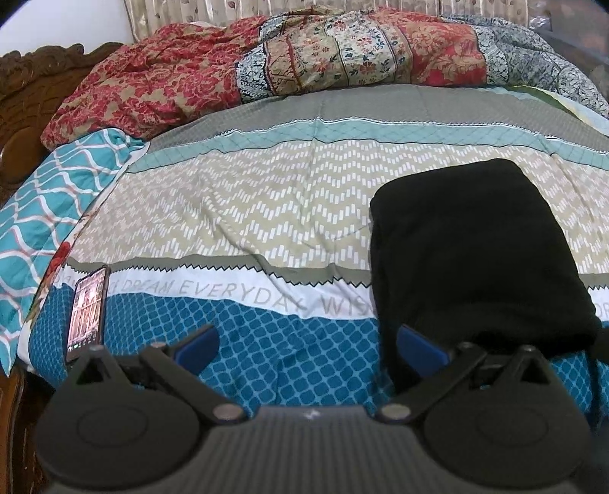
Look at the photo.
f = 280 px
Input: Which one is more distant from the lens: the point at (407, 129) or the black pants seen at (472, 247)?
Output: The point at (407, 129)
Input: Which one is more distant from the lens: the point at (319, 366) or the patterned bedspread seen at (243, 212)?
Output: The patterned bedspread seen at (243, 212)
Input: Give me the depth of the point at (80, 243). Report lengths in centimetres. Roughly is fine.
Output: 40 centimetres
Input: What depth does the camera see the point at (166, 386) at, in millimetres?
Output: 71 millimetres
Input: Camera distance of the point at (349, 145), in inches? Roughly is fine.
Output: 17 inches
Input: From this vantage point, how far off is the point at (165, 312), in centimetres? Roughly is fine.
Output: 27 centimetres
